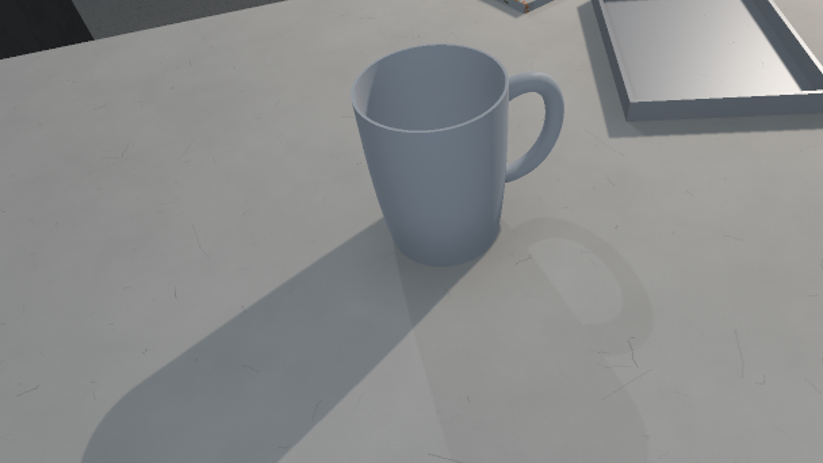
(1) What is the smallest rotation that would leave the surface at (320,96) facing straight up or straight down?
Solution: 0 deg.
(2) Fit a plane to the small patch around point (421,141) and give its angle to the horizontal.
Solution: 90 deg.
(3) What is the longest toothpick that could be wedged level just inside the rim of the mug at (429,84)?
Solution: 6.8 centimeters.
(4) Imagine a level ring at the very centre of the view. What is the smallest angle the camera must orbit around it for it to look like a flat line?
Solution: 46 deg.
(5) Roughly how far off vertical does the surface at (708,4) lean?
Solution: 90 deg.
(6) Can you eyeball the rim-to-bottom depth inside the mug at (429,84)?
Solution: 8.6 centimeters.
